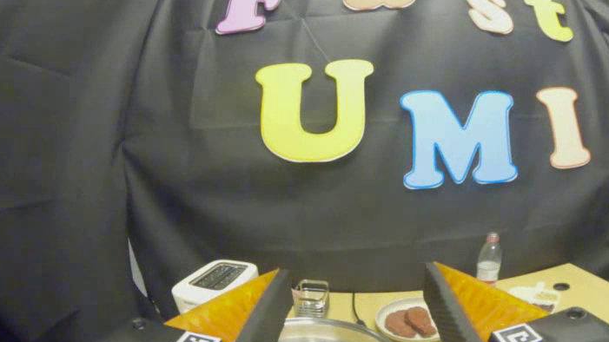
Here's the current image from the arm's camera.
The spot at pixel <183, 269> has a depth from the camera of 33 inches.
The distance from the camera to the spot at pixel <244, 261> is 32 inches.
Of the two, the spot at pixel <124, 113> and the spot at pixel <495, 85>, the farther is the spot at pixel <124, 113>.
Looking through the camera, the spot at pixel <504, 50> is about 27 inches away.
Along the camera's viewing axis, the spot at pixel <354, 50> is 31 inches out.
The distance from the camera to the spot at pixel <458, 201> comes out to 28 inches.
